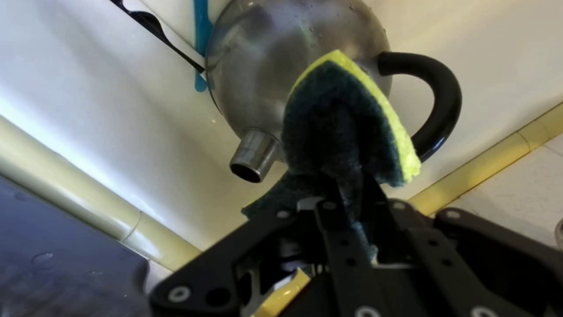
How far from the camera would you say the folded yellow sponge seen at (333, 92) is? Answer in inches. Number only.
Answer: 5.5
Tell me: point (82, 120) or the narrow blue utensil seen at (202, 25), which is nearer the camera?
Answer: point (82, 120)
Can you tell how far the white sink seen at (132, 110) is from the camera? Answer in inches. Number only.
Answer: 11.9
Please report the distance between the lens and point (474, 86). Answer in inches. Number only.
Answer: 15.0
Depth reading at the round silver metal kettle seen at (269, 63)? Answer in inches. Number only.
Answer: 11.1
